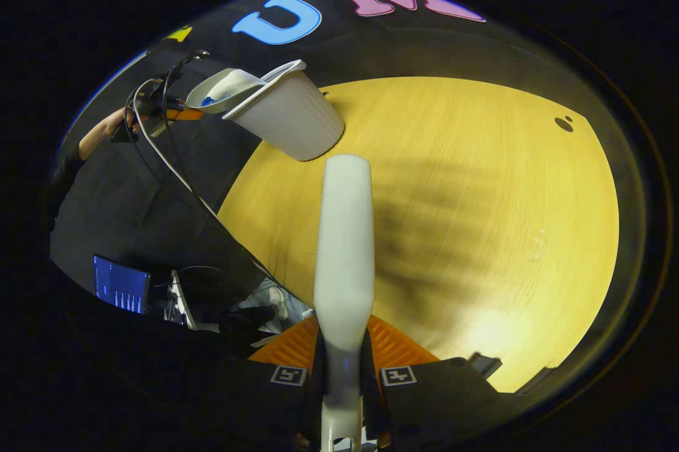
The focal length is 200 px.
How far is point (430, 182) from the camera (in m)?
0.306
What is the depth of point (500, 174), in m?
0.241
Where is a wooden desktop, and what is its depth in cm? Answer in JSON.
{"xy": [471, 207], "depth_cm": 25.9}
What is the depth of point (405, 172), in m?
0.336
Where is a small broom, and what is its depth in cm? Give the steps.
Location: (344, 251)
Opposite edges: (313, 302), (373, 304)
Apparent size = √((373 − 313)² + (304 − 302)²) = 60 px
True size ≈ 3.0 cm
Depth = focal length × true size / apparent size = 200 × 3.0 / 60 = 10.0 cm
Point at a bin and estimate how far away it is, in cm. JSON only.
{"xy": [289, 119], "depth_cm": 32.9}
